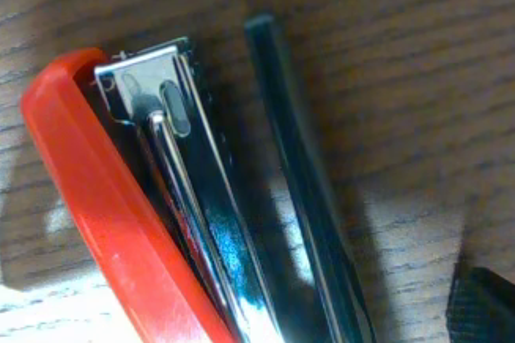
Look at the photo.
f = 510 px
Report the stapler's offset above or below the gripper's aim line in the gripper's frame.
Options: up 39 mm | down 39 mm
Answer:
up 39 mm
The stapler is on the left or the right of the end effector?
Options: left | right
Answer:
left
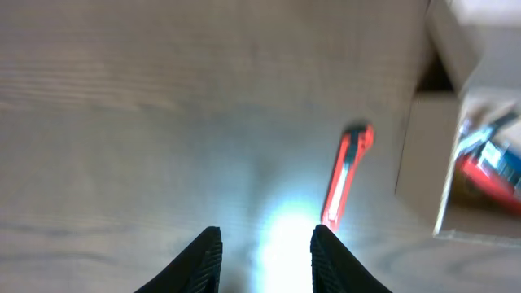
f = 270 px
The red utility knife is on the left or the right of the end effector?
Options: right | left
Answer:
right
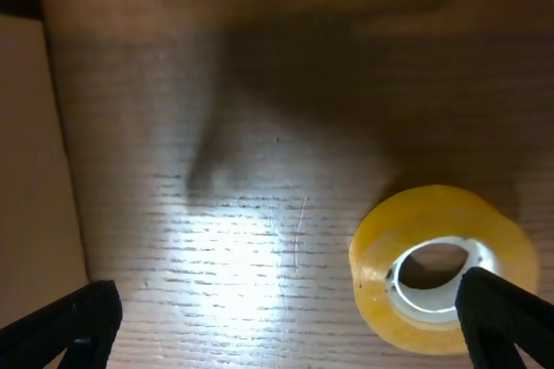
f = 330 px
The tape roll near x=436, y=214 is on the left or the right of the end effector?
Options: left | right
Answer:
right
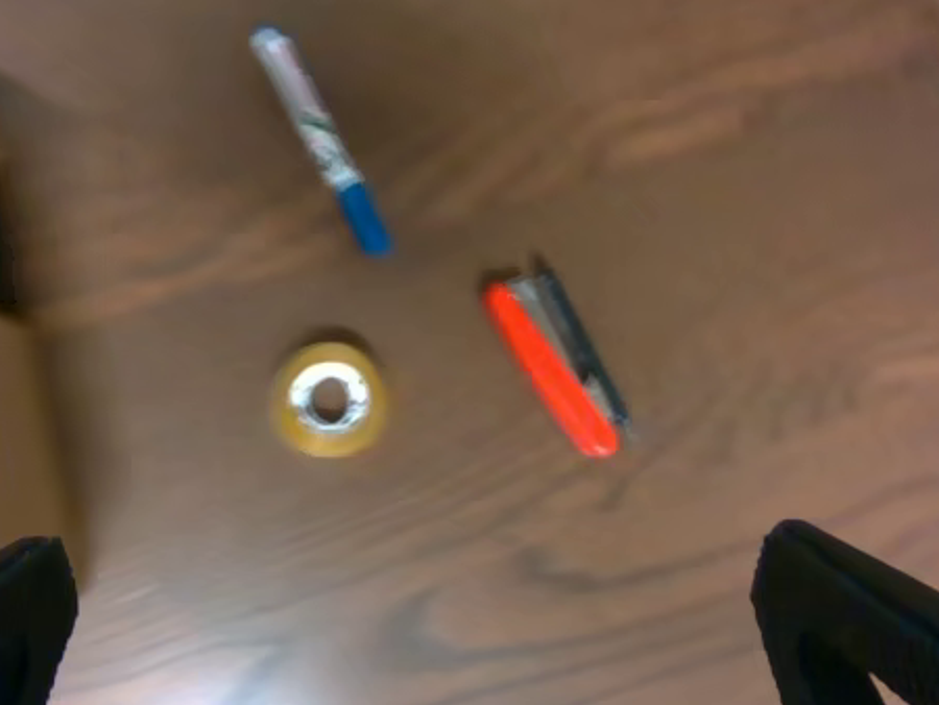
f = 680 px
The tape roll is on the left or the right of the end effector?
Options: left | right
Answer:
left
